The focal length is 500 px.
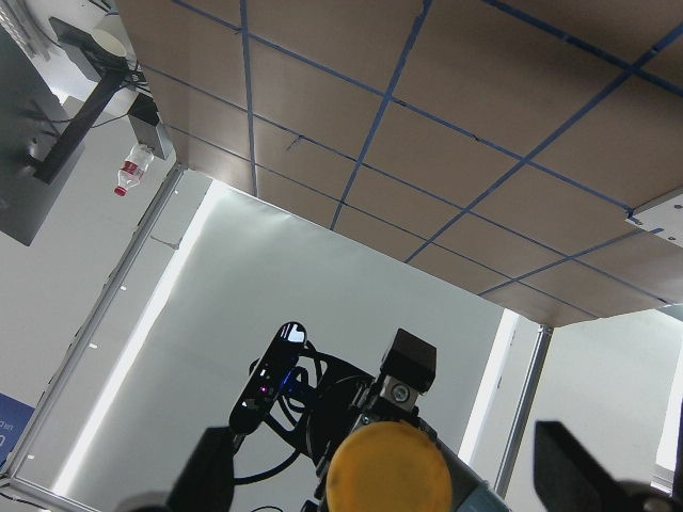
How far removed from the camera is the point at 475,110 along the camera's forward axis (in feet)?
2.36

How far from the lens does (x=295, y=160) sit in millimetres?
1115

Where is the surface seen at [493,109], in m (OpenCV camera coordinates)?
(0.212, -0.208, 0.703)

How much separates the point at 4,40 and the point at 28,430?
0.89 m

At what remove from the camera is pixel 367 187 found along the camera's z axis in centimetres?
109.7

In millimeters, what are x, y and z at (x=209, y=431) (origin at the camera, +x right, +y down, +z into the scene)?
(-37, 49, 139)

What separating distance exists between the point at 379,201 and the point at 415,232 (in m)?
0.14

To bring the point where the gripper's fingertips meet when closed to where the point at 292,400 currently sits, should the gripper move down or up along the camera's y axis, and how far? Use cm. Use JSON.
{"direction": "down", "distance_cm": 5.4}

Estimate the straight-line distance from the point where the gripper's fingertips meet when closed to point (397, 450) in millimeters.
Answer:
51

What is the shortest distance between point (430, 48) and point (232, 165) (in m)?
0.77

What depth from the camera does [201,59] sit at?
0.88m

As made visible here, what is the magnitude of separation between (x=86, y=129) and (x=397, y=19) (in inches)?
33.34

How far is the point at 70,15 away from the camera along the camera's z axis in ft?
3.43

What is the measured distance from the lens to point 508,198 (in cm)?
91.1

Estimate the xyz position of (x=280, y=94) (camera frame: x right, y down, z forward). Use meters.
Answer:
(-0.113, -0.288, 0.884)

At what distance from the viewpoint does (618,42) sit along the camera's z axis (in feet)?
1.73

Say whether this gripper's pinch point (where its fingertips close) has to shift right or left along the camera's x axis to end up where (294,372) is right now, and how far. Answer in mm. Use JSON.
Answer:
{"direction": "left", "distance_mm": 49}

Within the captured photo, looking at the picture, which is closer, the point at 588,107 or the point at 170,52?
the point at 588,107

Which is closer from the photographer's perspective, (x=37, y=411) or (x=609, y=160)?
(x=609, y=160)

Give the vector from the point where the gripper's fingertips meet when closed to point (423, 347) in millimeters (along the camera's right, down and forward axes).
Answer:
(37, -1, 148)

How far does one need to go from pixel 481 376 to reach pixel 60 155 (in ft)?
6.67

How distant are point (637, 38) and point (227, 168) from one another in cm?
101.7

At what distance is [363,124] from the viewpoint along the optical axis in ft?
2.85

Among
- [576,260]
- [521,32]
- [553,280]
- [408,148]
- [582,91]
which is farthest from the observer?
[553,280]

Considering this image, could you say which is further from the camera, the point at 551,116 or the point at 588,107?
the point at 551,116

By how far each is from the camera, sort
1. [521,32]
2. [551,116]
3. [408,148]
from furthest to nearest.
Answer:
[408,148] > [551,116] > [521,32]

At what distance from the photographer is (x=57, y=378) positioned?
4.069 ft
